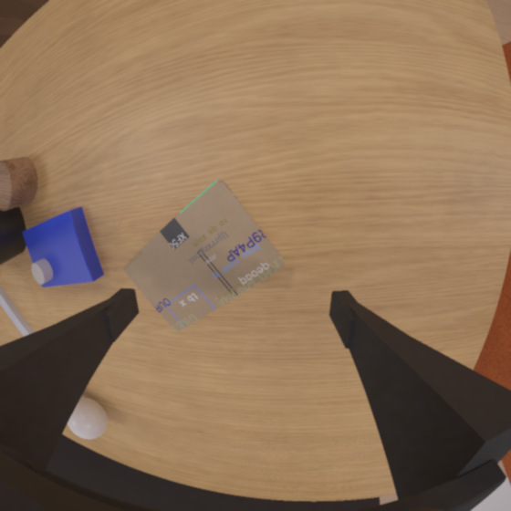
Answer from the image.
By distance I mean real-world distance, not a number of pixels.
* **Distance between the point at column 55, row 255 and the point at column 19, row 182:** 2.3 in
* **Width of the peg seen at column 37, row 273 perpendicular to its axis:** 0.7 in
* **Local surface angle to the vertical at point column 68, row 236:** 90°
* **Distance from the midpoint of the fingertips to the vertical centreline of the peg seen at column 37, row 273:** 6.0 in
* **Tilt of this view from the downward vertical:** 23°
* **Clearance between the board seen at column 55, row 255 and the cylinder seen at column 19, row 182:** 0.8 in
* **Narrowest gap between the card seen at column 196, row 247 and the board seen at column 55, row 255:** 0.8 in
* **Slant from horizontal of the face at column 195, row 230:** 0°
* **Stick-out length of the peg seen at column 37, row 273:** 0.4 in
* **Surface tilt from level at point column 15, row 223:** 87°
